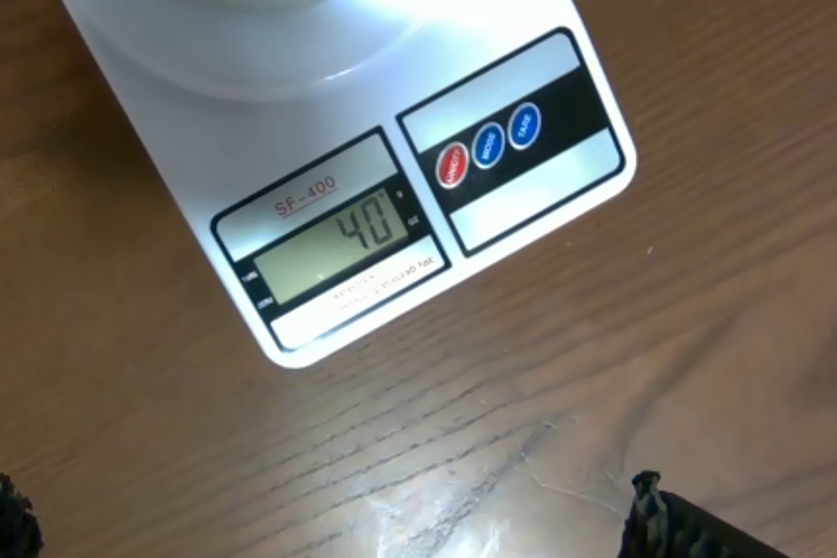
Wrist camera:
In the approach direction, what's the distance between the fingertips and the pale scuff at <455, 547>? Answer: around 109 mm
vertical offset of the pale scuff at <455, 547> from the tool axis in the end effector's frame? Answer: down: 122 mm
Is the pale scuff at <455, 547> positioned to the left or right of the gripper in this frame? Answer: right
